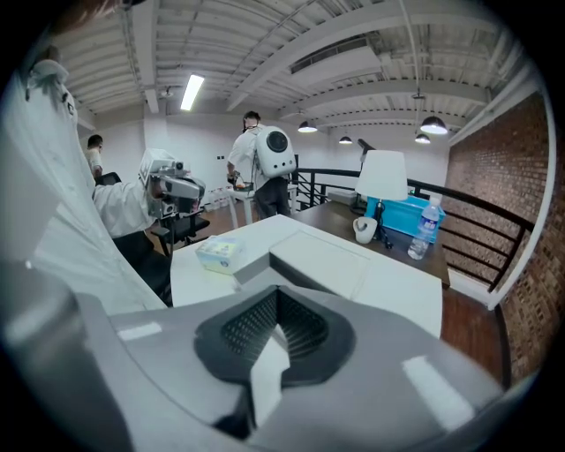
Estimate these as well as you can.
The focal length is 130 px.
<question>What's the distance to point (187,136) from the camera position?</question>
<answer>8.5 ft.</answer>
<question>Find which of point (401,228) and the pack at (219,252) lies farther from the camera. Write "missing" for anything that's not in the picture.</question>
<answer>Point (401,228).</answer>
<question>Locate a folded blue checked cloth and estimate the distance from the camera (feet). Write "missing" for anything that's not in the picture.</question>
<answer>missing</answer>
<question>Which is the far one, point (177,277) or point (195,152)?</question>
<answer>Point (195,152).</answer>
